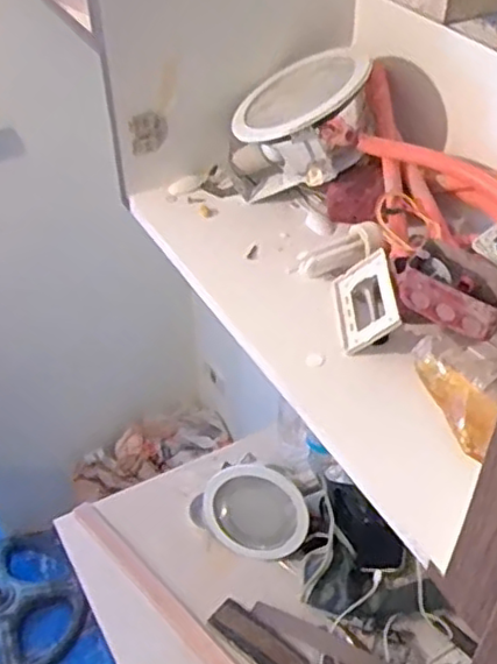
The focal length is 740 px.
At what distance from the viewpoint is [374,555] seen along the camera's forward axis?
1.139m

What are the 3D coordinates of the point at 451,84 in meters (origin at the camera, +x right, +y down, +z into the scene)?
(0.286, -0.348, 1.053)

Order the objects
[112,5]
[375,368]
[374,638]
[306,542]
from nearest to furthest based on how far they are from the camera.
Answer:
1. [375,368]
2. [112,5]
3. [374,638]
4. [306,542]

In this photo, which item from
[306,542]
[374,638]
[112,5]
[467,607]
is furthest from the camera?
[306,542]

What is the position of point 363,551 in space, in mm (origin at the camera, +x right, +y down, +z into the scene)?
(183, 349, 1148)

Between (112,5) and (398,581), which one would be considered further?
(398,581)

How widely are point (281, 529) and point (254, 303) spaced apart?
0.529 metres

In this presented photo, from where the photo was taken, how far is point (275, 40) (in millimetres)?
958

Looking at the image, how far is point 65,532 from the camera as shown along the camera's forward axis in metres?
1.307

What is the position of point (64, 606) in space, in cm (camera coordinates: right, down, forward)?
(-53.6, 79.9, 212.3)

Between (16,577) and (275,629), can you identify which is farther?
(16,577)

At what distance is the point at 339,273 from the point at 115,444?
4.915 ft

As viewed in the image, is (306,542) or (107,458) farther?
(107,458)

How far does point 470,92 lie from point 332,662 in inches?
33.82

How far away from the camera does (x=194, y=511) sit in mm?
1328

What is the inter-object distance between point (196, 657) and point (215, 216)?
67.4 centimetres

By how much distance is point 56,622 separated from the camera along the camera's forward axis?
2085 millimetres

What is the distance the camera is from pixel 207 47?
0.920 meters

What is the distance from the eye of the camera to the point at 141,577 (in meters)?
1.225

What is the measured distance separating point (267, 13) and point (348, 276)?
1.187ft

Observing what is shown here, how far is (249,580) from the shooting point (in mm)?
1207

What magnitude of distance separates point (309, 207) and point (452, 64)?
0.304 meters

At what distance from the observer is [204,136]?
3.235 feet
